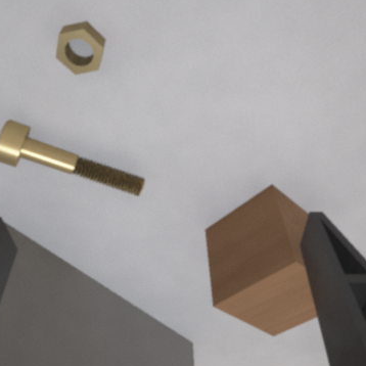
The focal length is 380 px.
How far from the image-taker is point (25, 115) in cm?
13.2

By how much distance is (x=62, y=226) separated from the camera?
0.17 meters

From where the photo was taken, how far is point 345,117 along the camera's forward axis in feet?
0.45

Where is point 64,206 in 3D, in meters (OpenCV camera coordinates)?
(-0.051, 0.010, 0.164)

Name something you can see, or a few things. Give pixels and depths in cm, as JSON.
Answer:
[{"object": "bolt", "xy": [59, 159], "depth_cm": 13.3}, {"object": "block", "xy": [261, 263], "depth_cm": 14.1}, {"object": "box", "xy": [51, 350], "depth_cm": 15.9}, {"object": "nut", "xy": [74, 58], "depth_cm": 11.5}]

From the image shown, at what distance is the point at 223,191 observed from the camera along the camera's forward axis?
0.16 metres

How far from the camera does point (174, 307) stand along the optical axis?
0.22 meters

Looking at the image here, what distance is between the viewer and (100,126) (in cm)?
13.6

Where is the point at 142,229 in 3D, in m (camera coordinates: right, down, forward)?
(-0.019, 0.022, 0.176)

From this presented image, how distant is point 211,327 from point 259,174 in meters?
0.13

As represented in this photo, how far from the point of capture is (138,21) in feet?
0.37

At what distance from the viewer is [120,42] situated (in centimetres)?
11.6
